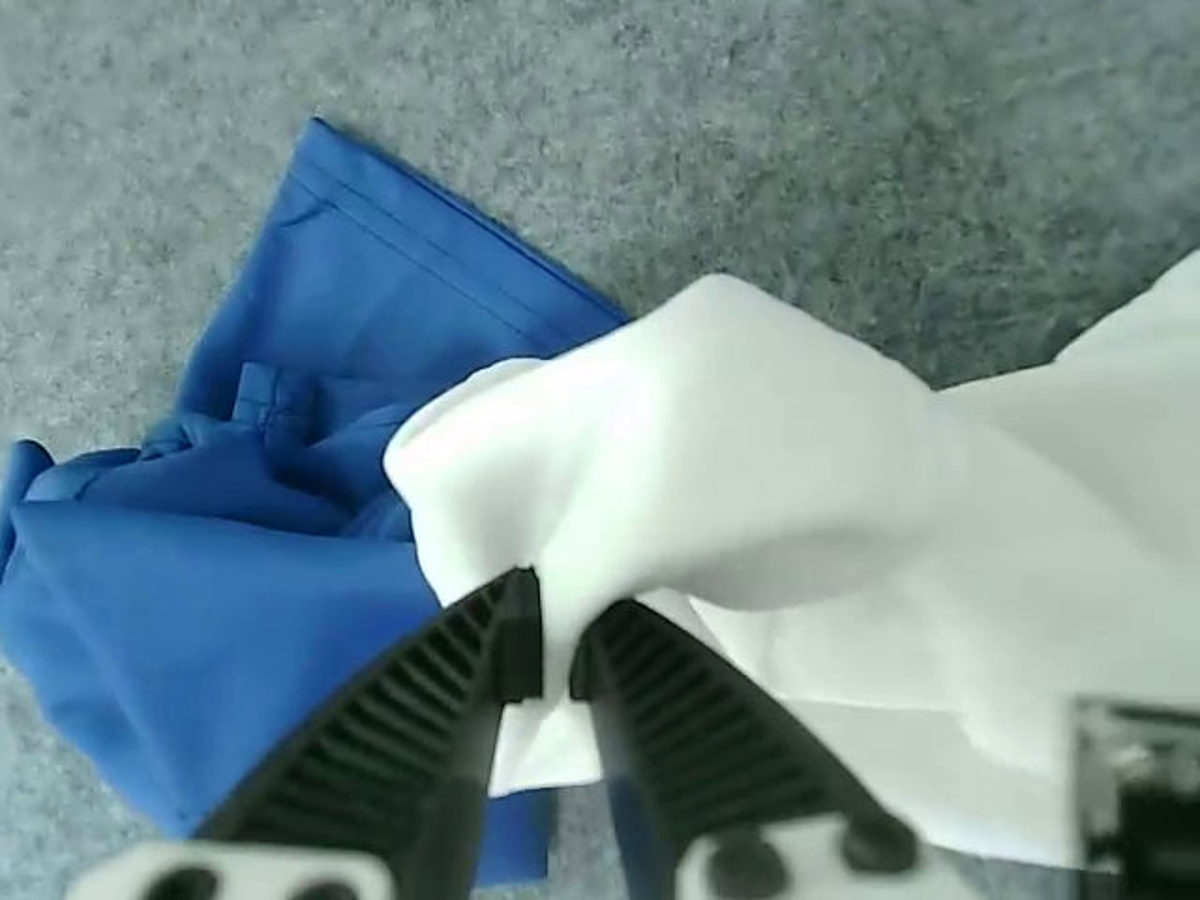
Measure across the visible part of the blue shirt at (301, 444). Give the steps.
Physical span ≈ 15.1 cm
Edges: (51, 720), (500, 228)
Span in pixels = √((500 - 51)² + (720 - 228)²) = 666 px
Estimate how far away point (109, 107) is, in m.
0.263
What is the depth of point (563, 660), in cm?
12.4
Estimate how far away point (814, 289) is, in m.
0.205
